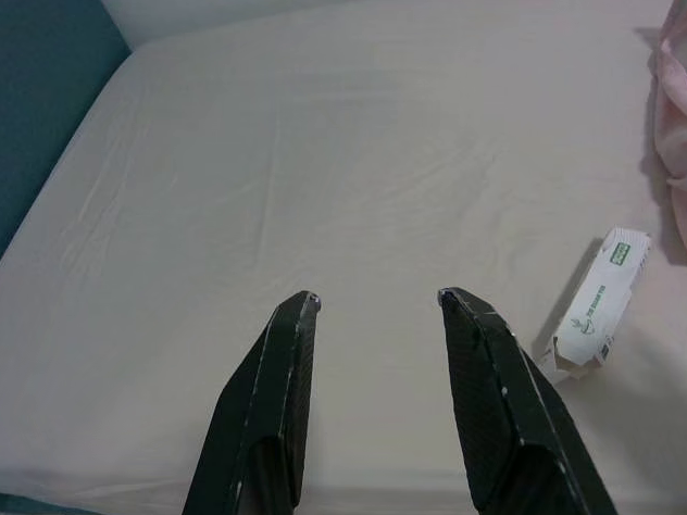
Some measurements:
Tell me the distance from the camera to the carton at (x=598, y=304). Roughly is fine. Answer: 0.37 m.
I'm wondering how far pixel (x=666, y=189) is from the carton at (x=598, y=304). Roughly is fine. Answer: 0.18 m.
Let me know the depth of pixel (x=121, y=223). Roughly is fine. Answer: 0.63 m.
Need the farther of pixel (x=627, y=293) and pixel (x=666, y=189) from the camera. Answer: Pixel (x=666, y=189).
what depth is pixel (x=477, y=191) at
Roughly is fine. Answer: 0.51 m.
